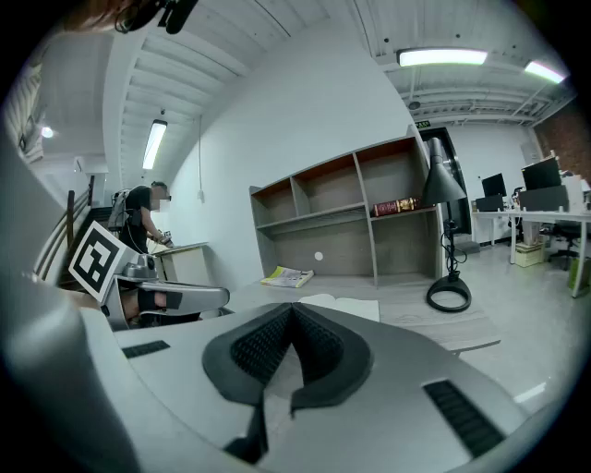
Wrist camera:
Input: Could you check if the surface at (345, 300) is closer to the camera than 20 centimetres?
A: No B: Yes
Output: A
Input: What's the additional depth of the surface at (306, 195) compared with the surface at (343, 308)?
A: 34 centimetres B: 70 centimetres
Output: A
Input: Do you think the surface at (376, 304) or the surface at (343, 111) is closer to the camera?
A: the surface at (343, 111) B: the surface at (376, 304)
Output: B
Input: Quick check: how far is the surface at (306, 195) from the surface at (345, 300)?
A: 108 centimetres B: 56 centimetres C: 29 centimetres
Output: B
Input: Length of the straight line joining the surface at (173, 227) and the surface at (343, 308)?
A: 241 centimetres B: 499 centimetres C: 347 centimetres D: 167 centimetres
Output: C
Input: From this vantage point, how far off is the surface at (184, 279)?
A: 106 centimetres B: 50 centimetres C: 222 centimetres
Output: A
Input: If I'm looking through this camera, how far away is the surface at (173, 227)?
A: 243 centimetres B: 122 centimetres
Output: A
